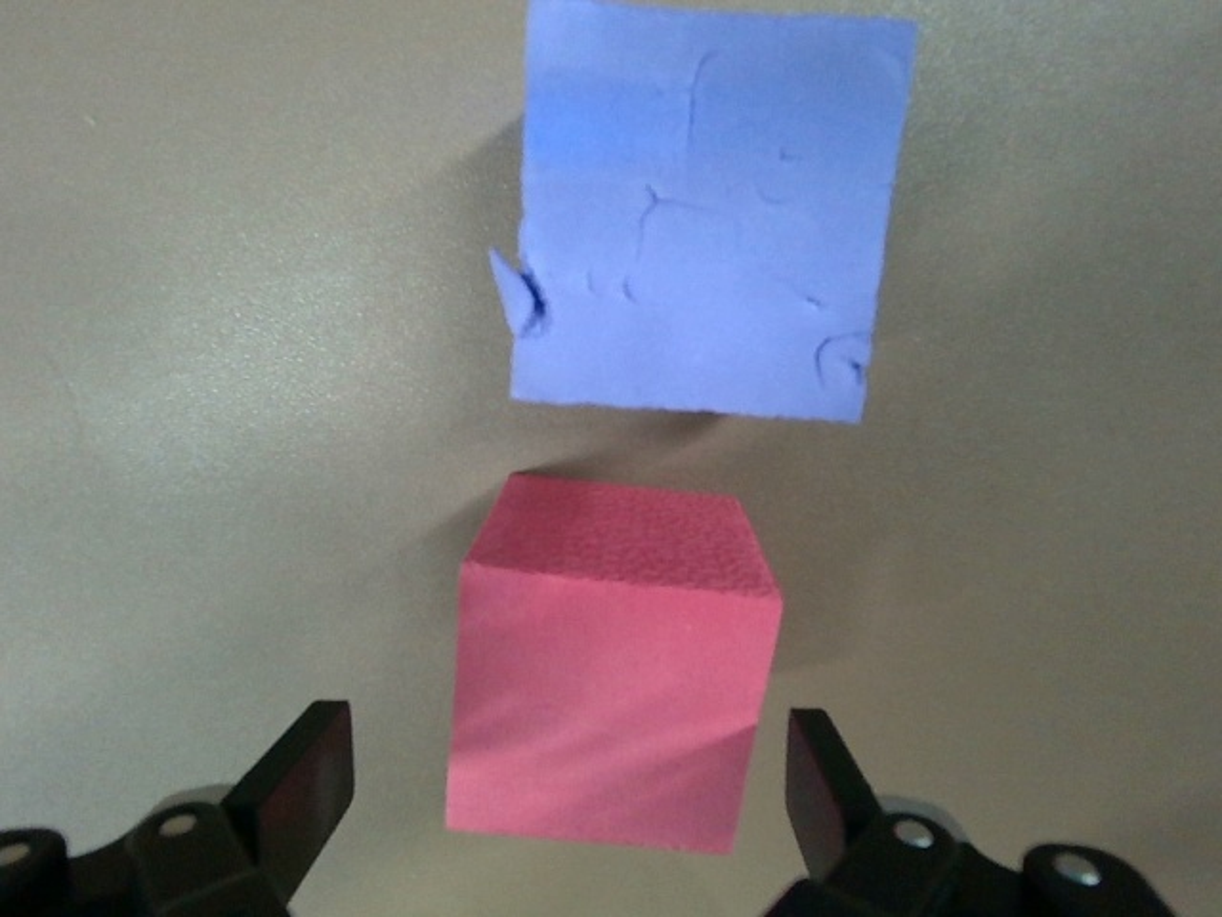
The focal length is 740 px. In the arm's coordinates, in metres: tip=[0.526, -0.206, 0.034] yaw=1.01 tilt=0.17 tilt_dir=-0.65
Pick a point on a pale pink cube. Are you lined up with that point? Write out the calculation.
Pale pink cube: at (621, 606)
Where the gripper would land: (570, 746)
Gap right in the picture ≈ 0.012 m
Gap up in the picture ≈ 0.043 m
Picture right, in the arm's axes = (cos(yaw), sin(yaw)) = (cos(1.01), sin(1.01)) = (0.532, 0.847)
Picture up, in the arm's axes = (-sin(yaw), cos(yaw)) = (-0.847, 0.532)
Move = gap right × picture right + gap up × picture up = 0.012 × (0.532, 0.847) + 0.043 × (-0.847, 0.532) = (-0.030, 0.033) m
New position = tip + move = (0.526, -0.206) + (-0.030, 0.033) = (0.496, -0.173) m
Length of the move = √((-0.030)² + 0.033²) = 0.045 m
Lined up (within 0.02 m)? 0.045 ≥ 0.02, so no
